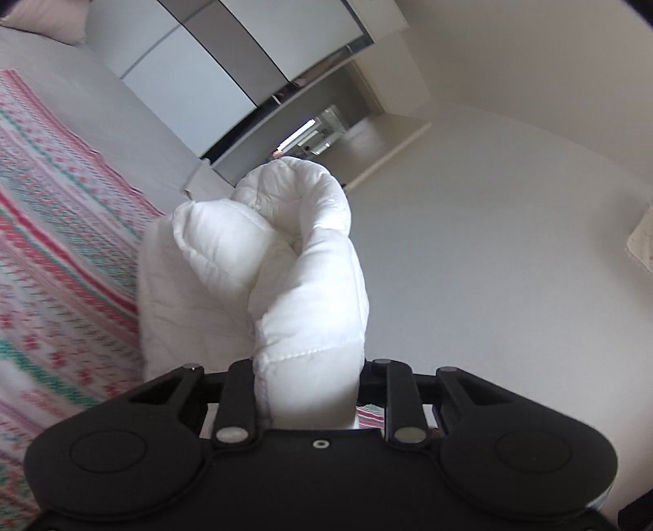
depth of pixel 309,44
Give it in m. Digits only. 1.71
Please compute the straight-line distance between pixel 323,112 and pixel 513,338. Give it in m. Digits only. 3.69
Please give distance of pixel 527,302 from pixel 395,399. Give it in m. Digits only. 1.60
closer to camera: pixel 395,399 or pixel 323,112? pixel 395,399
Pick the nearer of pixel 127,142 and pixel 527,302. pixel 127,142
